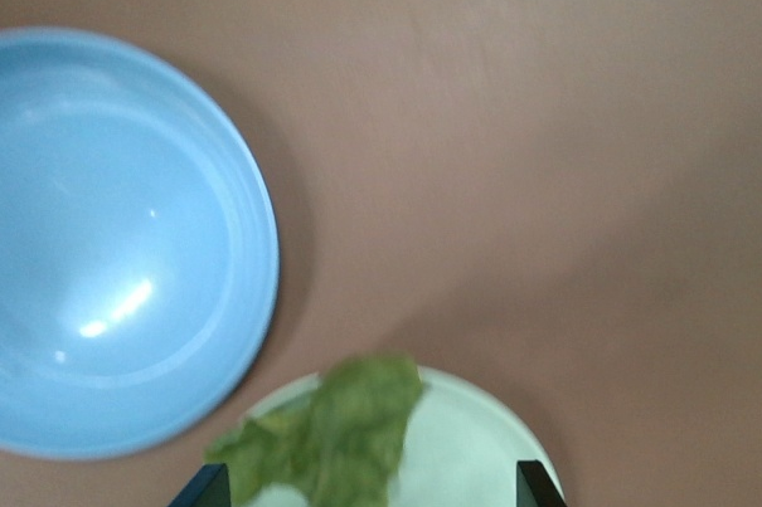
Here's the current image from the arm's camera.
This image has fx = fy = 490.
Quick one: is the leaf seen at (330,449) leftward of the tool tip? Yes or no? Yes
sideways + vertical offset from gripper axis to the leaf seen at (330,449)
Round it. Move the gripper 3 cm left and 3 cm down.
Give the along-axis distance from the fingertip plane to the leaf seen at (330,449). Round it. Estimated 8 cm.
